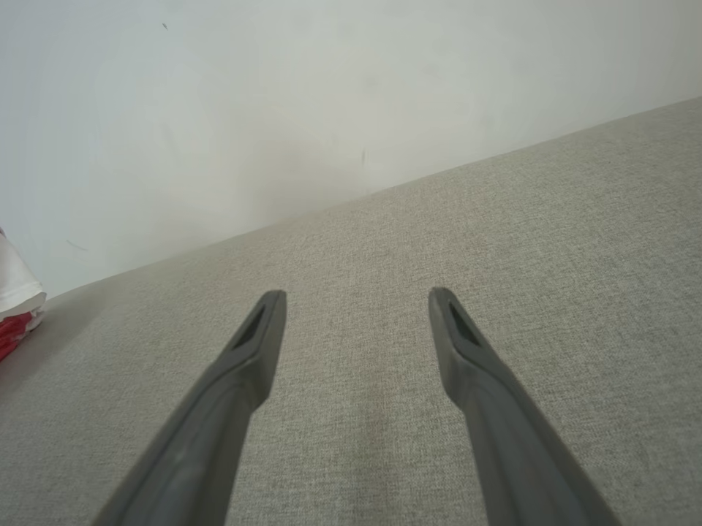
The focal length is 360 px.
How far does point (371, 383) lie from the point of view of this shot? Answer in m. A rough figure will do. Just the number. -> 0.18
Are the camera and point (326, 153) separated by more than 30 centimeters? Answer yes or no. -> Yes.
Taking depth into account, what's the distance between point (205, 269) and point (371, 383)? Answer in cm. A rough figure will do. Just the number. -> 25
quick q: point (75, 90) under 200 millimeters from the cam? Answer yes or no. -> No.
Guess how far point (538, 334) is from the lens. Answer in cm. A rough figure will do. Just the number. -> 17
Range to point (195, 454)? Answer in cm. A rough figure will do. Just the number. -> 6
